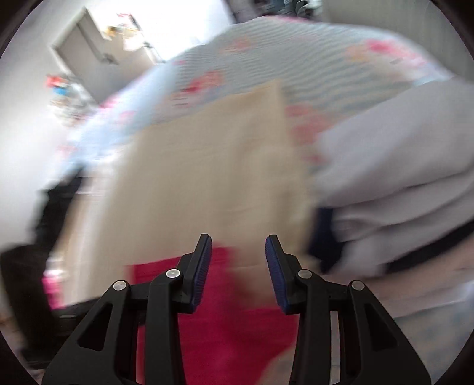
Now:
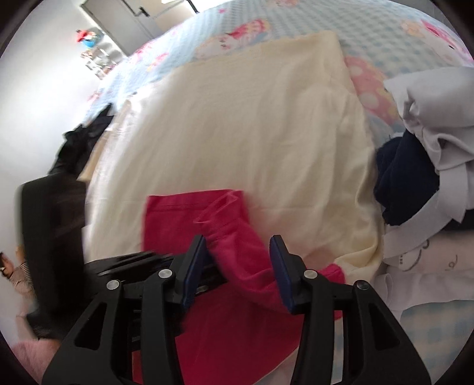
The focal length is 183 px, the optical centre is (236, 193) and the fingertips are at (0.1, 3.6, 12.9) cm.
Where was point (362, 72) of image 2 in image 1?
[303, 121]
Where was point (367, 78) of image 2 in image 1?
[307, 127]
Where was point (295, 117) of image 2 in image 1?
[243, 182]
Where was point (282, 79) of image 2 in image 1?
[232, 141]
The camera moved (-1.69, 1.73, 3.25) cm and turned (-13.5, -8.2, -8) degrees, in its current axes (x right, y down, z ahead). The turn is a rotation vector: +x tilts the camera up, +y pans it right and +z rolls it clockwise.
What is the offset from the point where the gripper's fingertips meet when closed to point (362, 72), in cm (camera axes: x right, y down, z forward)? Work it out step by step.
Same point in image 1: (303, 121)
Lens distortion: too large to triangulate
Depth by eye ≈ 14.2 cm
Right of the camera ≈ 15.0 cm
Down from the camera ≈ -14.4 cm
Offset = (right, down, depth) − fingertips = (15.0, -14.4, 14.2) − (0.1, 3.6, 12.9) = (14.9, -18.0, 1.3) cm
Between the fingers? no
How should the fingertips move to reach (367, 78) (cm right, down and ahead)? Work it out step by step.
Same point in image 1: (307, 127)
Lens distortion: too large to triangulate
Depth by eye ≈ 13.7 cm
Right of the camera ≈ 15.1 cm
Down from the camera ≈ -13.3 cm
Offset = (right, down, depth) − fingertips = (15.1, -13.3, 13.7) − (0.1, 3.6, 12.9) = (15.0, -16.9, 0.8) cm
Between the fingers? no
